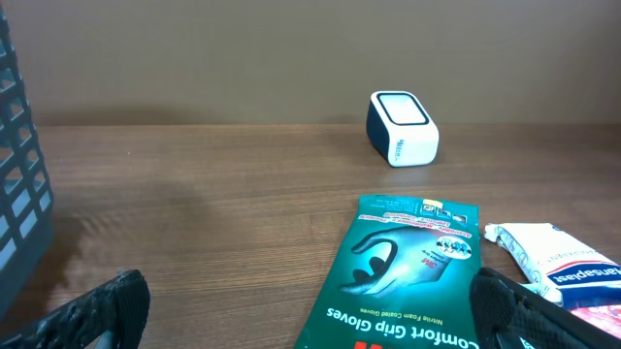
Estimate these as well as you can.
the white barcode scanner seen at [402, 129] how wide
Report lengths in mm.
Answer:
116
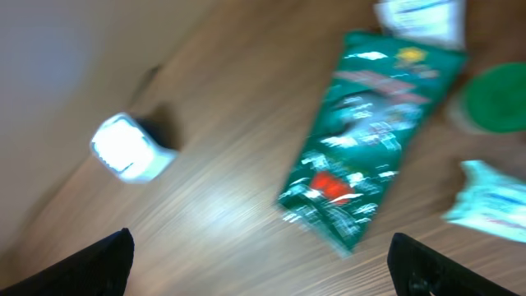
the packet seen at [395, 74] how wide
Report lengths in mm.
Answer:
124
